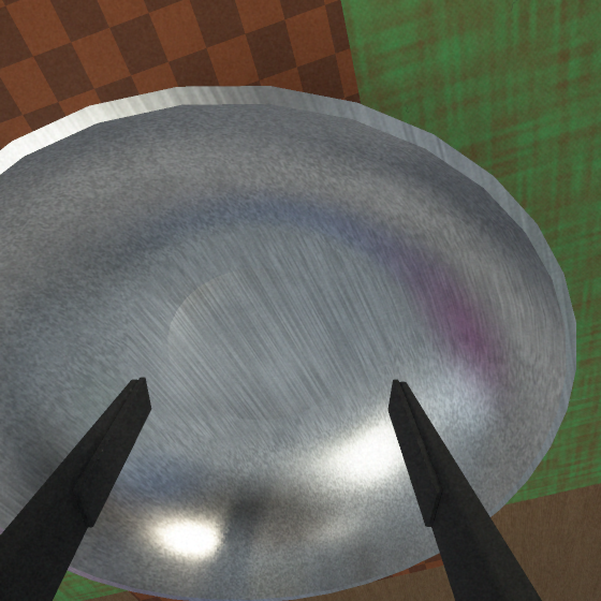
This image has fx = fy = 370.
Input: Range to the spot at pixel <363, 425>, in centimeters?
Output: 17.6 cm.
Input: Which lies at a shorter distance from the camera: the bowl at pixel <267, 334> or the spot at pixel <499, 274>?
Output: The spot at pixel <499, 274>.
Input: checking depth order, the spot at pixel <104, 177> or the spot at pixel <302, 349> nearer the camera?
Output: The spot at pixel <104, 177>.
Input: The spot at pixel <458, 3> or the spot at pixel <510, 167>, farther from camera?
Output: The spot at pixel <510, 167>.
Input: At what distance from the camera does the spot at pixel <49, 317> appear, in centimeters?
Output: 12.7 cm.
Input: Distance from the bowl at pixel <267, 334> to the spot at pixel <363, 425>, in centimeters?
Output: 6.7 cm.
